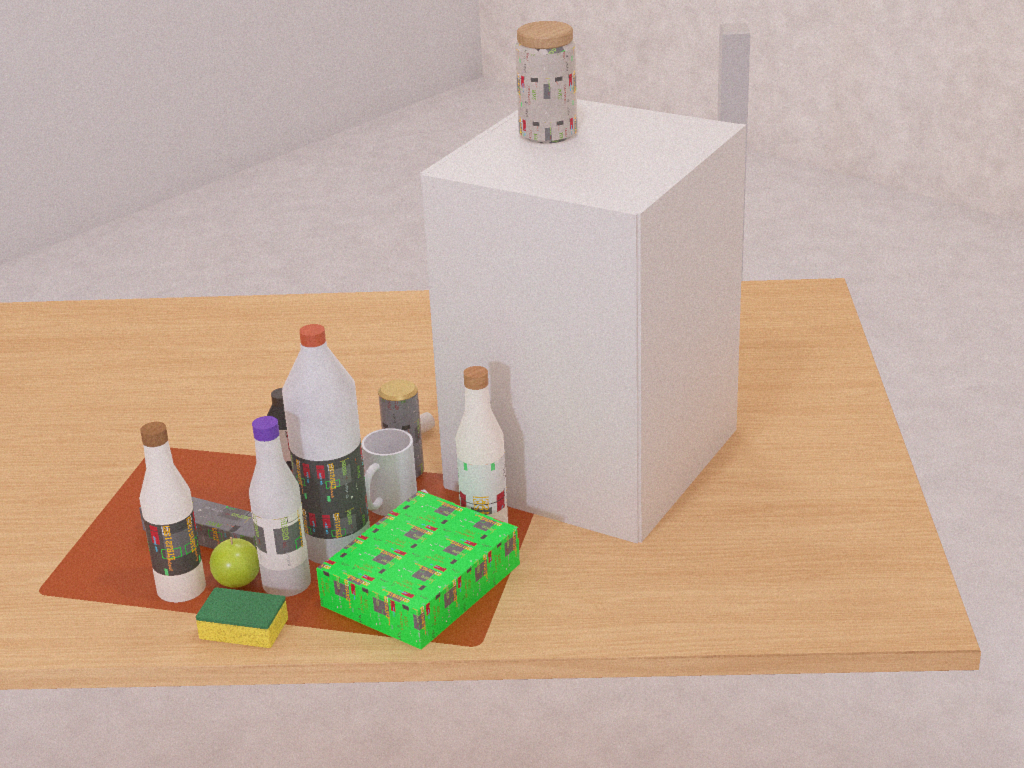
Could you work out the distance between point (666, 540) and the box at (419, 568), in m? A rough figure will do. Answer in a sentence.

The segment joining point (666, 540) and the box at (419, 568) has a length of 0.3m.

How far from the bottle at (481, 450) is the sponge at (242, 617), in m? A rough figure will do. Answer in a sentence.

The distance separating the sponge at (242, 617) and the bottle at (481, 450) is roughly 0.4m.

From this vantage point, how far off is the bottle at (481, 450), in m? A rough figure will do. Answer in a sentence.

The camera is separated from the bottle at (481, 450) by 2.0m.

